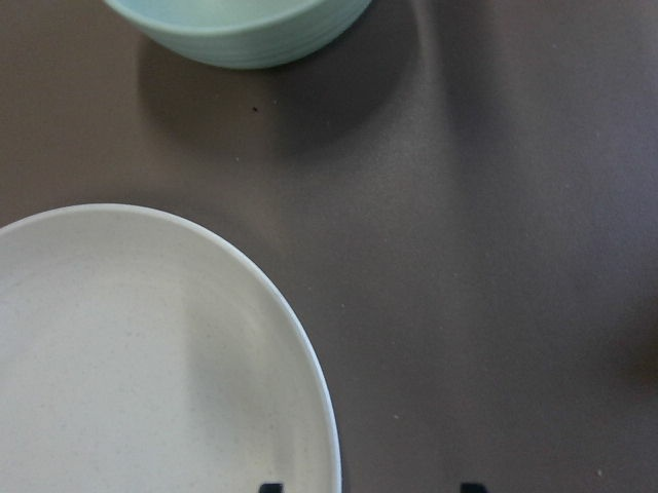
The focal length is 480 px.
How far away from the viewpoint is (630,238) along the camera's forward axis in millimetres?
182

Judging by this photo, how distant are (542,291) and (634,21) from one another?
0.126 m

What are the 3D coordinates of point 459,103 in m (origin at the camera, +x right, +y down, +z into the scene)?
(0.056, -0.061, 0.205)

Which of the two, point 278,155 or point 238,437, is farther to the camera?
point 278,155

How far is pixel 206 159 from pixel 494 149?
12.6 centimetres

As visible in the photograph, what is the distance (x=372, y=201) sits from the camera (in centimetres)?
20.0

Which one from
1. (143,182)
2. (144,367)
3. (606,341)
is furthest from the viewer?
(143,182)

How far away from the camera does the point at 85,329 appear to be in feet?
0.668

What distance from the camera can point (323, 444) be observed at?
170 mm

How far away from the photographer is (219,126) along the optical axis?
22.0 cm

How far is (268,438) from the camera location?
0.597 feet

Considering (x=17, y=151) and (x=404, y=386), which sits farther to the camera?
(x=17, y=151)

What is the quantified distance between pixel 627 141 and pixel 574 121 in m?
0.022

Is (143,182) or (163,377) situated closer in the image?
(163,377)

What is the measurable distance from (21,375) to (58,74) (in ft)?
0.486

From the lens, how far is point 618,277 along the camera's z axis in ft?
0.587

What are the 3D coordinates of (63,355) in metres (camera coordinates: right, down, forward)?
(-0.114, 0.047, 0.202)

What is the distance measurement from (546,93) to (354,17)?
8.7cm

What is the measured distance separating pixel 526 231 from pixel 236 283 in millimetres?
117

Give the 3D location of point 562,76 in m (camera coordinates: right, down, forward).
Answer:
(0.099, -0.072, 0.201)

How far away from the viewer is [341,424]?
0.181m

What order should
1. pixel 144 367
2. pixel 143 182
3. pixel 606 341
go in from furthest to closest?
pixel 143 182 > pixel 144 367 > pixel 606 341

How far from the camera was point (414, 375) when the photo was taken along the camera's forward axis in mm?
181
